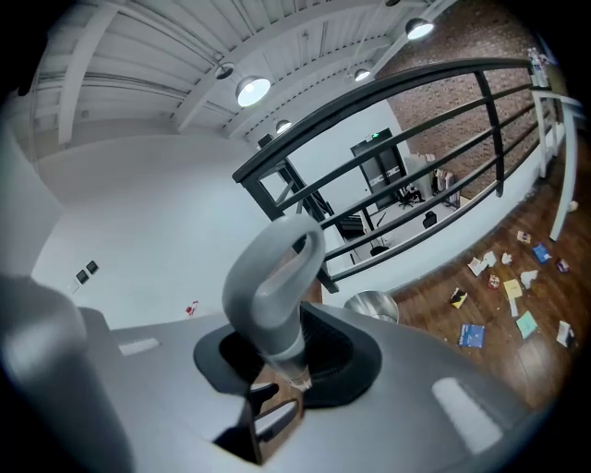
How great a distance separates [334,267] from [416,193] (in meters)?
6.333

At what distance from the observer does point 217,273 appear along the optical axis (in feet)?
5.379

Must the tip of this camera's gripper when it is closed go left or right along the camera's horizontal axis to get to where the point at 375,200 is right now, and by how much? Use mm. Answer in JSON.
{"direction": "right", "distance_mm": 366}

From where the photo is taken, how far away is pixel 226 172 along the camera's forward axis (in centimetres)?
274.6

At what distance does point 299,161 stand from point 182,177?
4.324m

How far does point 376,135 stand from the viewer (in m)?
4.360

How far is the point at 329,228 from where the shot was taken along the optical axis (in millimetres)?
1564

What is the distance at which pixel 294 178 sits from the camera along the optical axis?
1.405 m

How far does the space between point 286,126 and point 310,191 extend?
163.75 inches

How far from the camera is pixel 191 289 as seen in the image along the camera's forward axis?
124.9 centimetres

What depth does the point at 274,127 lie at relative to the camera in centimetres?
451.6

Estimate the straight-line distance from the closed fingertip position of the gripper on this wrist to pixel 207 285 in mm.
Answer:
1761

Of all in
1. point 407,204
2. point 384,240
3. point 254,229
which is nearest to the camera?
point 254,229

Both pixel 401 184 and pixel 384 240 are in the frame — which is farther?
pixel 384 240

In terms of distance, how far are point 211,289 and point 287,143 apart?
1.714 metres

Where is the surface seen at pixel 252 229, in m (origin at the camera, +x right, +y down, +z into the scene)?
(-0.816, -0.065, 2.782)

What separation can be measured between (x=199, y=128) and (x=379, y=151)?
3653mm

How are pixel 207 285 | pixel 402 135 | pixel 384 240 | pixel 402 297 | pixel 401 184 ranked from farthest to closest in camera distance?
pixel 384 240 → pixel 207 285 → pixel 402 297 → pixel 401 184 → pixel 402 135

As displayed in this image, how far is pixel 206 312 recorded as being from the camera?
1.126m

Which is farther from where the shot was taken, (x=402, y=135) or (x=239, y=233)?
(x=239, y=233)

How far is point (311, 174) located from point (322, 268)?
5.157m

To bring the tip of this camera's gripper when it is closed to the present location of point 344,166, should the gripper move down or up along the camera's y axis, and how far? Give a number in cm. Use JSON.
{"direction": "up", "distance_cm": 30.6}

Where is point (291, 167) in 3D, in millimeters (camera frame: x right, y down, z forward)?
(-13, -715, 1447)

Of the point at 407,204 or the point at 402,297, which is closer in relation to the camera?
the point at 402,297

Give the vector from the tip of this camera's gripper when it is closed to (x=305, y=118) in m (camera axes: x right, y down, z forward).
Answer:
(0.051, -0.451, 0.300)

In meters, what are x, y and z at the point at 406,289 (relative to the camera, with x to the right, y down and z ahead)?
(0.671, 0.334, 0.650)

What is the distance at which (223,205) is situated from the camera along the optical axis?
2281 millimetres
